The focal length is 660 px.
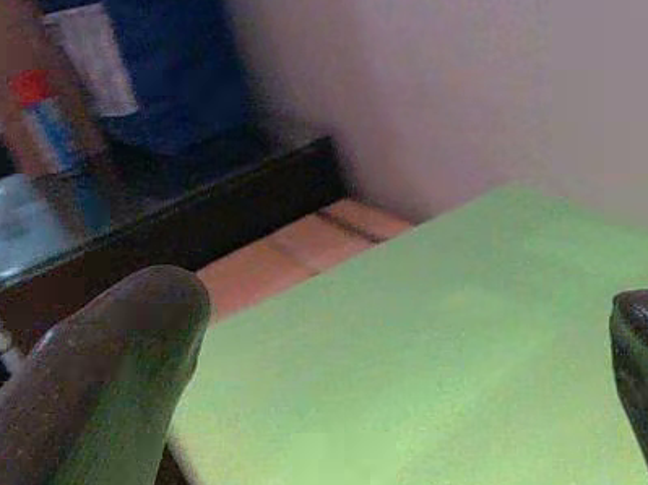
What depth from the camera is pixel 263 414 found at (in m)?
0.490

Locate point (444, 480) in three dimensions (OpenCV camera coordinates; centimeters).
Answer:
(7.3, 14.6, 39.9)

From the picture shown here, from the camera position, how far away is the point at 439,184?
827mm

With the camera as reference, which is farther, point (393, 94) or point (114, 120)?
point (114, 120)

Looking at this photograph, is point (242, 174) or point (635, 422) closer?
point (635, 422)

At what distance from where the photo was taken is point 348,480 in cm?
41.8

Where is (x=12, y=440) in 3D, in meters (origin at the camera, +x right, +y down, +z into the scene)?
(-0.030, 0.019, 0.063)

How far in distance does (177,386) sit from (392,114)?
2.544 feet

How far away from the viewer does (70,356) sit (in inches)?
2.91

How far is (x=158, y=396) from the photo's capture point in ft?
0.283

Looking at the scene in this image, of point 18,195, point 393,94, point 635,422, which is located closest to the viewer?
point 635,422

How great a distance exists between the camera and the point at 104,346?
7.6 centimetres

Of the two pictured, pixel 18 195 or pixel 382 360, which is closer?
pixel 382 360

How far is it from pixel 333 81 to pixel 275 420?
0.564 metres

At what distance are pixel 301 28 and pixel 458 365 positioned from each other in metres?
0.599

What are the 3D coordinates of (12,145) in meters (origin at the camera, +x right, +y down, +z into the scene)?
(-0.515, -0.160, 1.114)

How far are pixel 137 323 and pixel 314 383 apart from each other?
437mm

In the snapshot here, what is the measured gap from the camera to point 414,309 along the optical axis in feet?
1.835

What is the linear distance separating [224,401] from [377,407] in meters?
0.123

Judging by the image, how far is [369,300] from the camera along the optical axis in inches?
23.06

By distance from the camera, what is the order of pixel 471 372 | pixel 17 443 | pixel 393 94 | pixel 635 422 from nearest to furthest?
pixel 17 443 < pixel 635 422 < pixel 471 372 < pixel 393 94

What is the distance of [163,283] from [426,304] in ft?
1.576

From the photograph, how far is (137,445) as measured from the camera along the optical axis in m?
0.081
